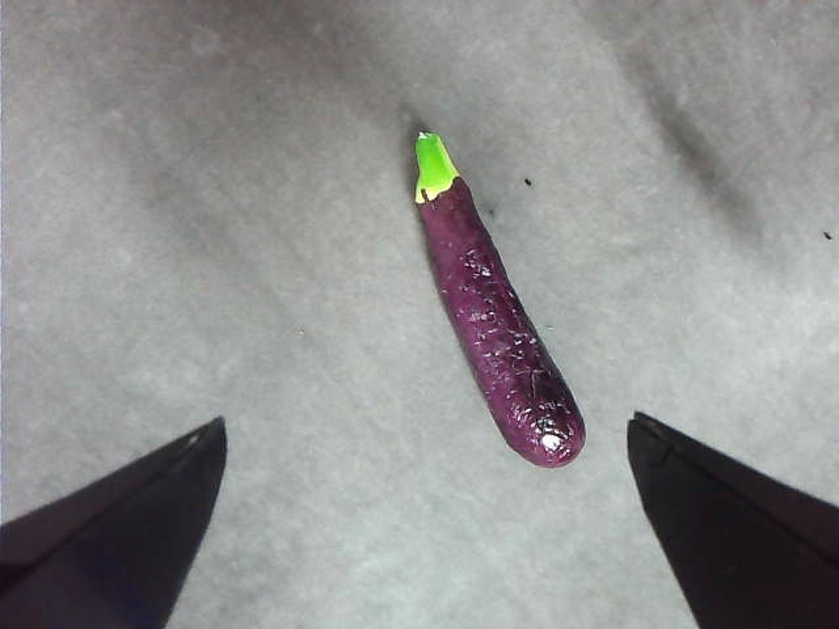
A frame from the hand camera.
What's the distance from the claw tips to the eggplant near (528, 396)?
approx. 15.7 cm
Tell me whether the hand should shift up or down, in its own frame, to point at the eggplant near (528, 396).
down
